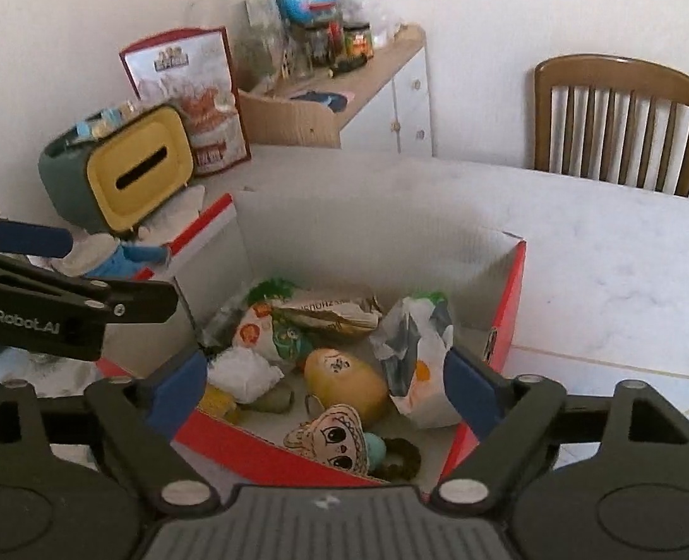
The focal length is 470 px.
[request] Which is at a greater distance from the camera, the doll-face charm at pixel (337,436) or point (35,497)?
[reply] The doll-face charm at pixel (337,436).
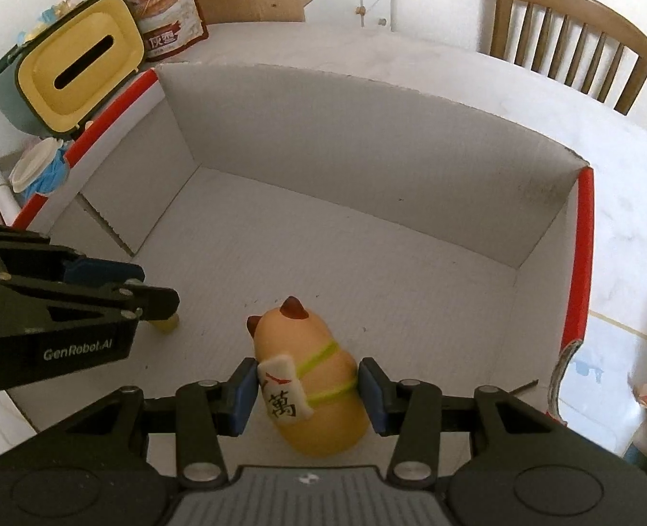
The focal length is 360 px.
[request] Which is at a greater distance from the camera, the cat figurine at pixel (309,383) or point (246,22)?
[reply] Point (246,22).
